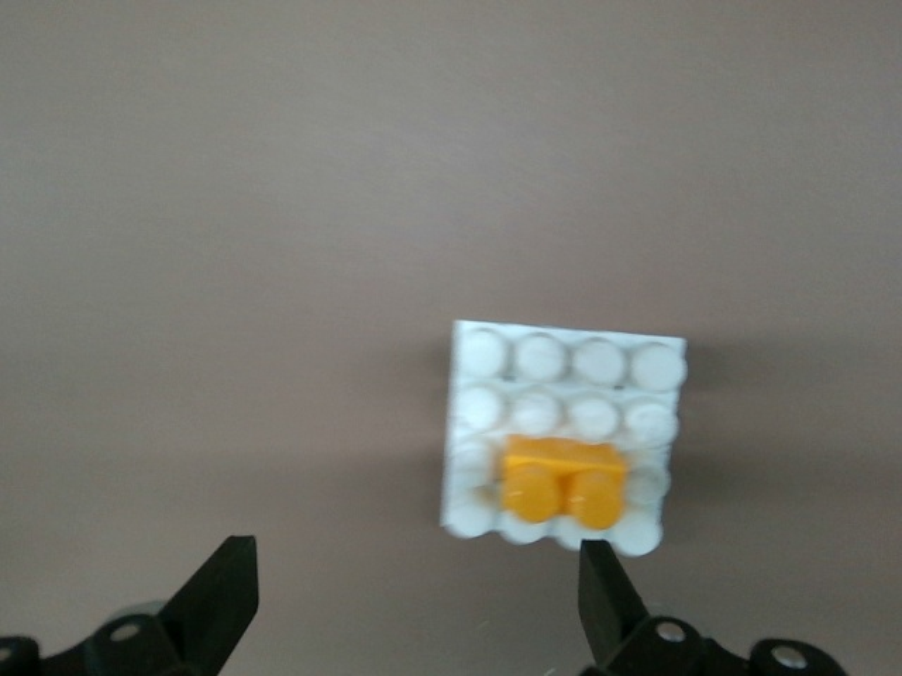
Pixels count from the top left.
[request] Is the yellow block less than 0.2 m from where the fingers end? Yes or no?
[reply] Yes.
